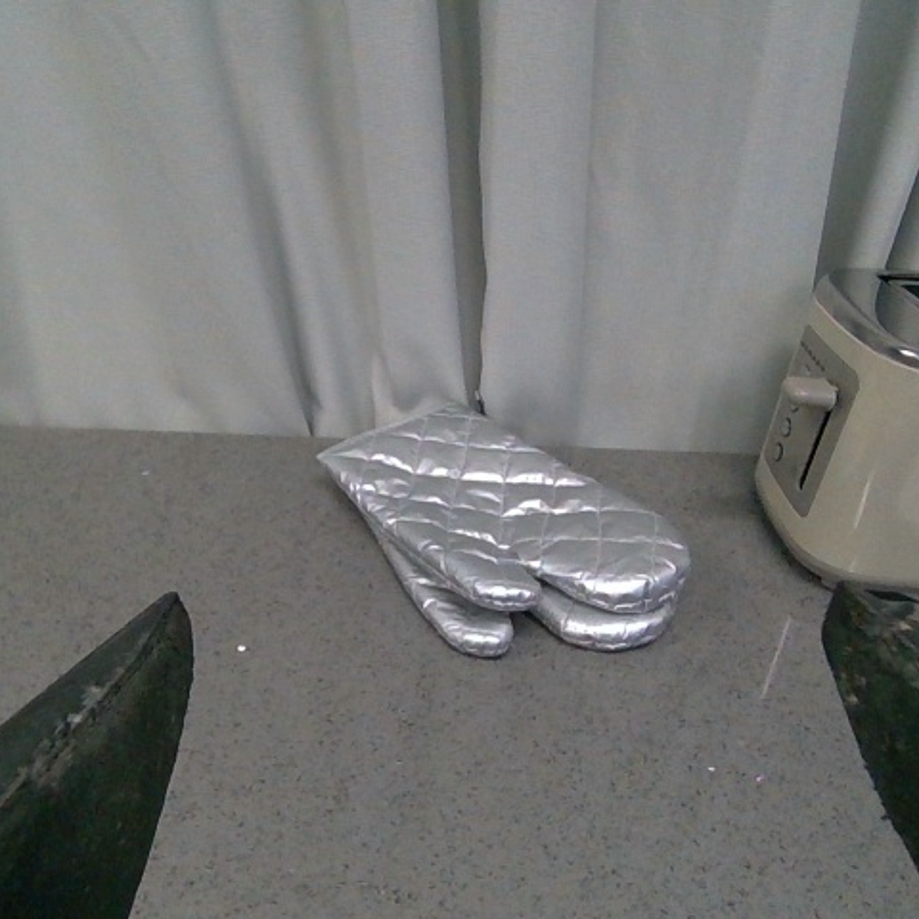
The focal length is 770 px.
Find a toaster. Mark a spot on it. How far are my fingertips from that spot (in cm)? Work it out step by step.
Where the fingertips would meet: at (501, 609), depth ≈ 10.2 cm
Toaster: at (898, 450), depth ≈ 46.0 cm
Forward = object depth - fingertip depth = 46.0 - 10.2 = 35.8 cm
Right of the fingertips ≈ 27.8 cm
Down from the fingertips ≈ -3.1 cm
Distance = sqrt(forward^2 + right^2 + down^2) = sqrt(35.8^2 + 27.8^2 + (-3.1)^2) = 45.4 cm
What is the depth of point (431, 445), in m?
0.62
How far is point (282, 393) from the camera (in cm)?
67.7
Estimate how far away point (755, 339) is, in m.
0.61
